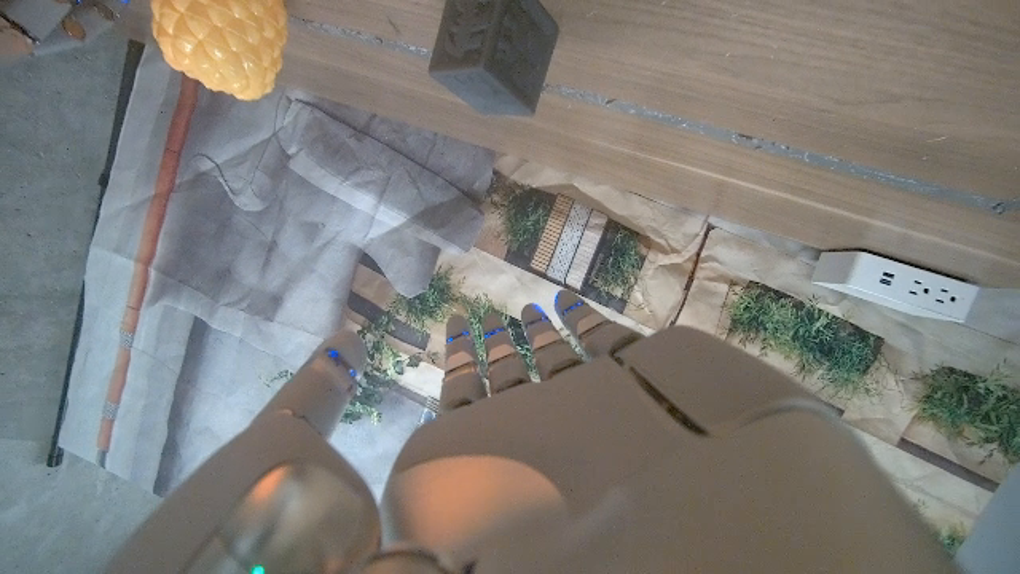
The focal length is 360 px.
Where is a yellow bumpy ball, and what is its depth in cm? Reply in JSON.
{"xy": [220, 37], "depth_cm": 26.5}
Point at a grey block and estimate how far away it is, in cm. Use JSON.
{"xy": [498, 32], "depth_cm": 20.2}
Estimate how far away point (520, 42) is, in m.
0.213
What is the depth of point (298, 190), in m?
0.644
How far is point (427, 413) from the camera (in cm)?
61.6
